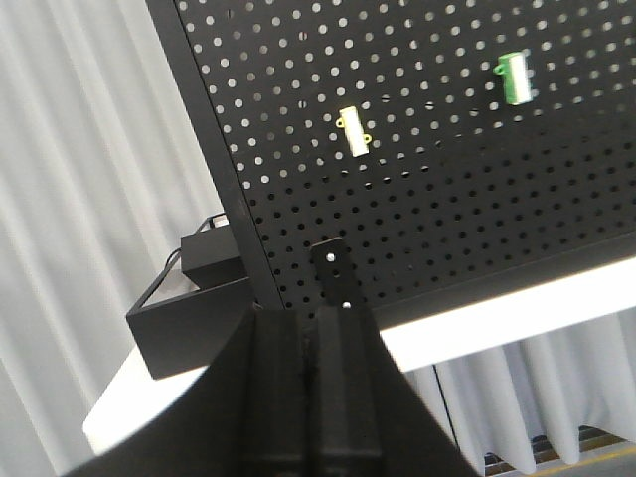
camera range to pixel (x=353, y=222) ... 0.412 meters
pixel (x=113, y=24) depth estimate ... 1.124 meters
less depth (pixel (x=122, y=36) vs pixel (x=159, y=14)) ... pixel (x=159, y=14)
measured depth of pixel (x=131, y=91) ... 1.141 meters
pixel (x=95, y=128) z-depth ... 1.154 meters
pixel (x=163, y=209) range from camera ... 1.168 meters
